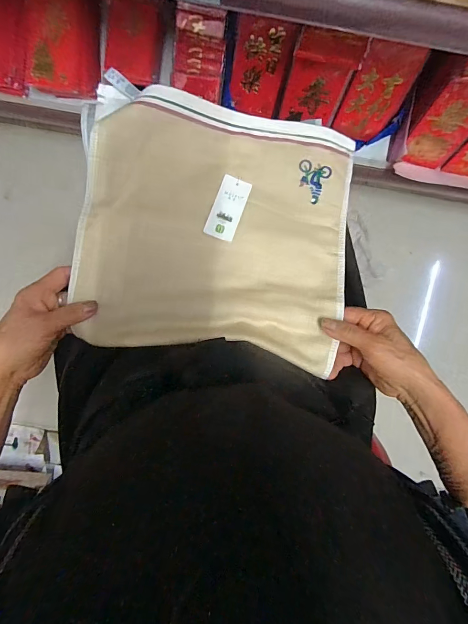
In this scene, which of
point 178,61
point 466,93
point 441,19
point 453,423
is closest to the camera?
point 453,423

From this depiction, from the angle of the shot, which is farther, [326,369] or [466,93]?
[466,93]

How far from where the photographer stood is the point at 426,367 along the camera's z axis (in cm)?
31.8

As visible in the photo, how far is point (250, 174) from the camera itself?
1.247ft

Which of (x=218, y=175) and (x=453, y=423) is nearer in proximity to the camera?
(x=453, y=423)

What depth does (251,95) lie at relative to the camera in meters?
0.60

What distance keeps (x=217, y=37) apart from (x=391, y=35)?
32.7 cm

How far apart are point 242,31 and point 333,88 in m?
0.18

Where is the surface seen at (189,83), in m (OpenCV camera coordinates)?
(-0.080, -0.413, 0.591)

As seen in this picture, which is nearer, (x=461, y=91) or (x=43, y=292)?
(x=43, y=292)

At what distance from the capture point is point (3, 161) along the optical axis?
0.85 metres

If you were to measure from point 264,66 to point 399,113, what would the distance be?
0.853 ft

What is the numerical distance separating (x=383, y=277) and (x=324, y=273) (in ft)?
1.91

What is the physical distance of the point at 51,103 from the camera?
0.64m

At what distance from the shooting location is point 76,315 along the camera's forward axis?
13.73 inches

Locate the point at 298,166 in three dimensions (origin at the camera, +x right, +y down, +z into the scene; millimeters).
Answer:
(76, -171, 383)

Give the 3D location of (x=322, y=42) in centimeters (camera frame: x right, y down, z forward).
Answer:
(12.5, -38.1, 46.3)

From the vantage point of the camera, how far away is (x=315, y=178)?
0.39 meters

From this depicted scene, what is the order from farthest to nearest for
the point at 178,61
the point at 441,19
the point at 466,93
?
the point at 178,61
the point at 466,93
the point at 441,19

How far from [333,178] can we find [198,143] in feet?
0.53

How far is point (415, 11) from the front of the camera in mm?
347

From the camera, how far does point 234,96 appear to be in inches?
23.58

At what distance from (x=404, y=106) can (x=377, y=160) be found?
96mm
